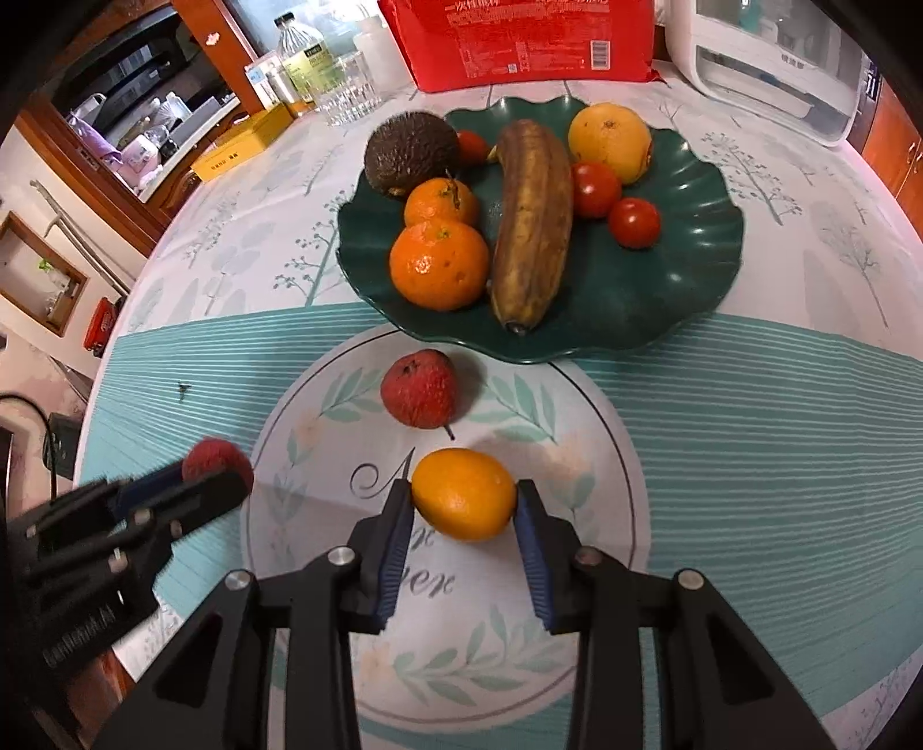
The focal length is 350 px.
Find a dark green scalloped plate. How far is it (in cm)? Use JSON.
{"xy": [692, 289], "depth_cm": 13.0}
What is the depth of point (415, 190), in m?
0.17
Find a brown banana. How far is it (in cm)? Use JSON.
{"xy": [533, 218], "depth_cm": 12.8}
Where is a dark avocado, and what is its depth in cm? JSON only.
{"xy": [410, 150], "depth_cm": 15.9}
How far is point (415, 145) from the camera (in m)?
0.16
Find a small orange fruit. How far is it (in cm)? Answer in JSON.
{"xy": [464, 494], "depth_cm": 10.6}
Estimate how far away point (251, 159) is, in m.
0.38
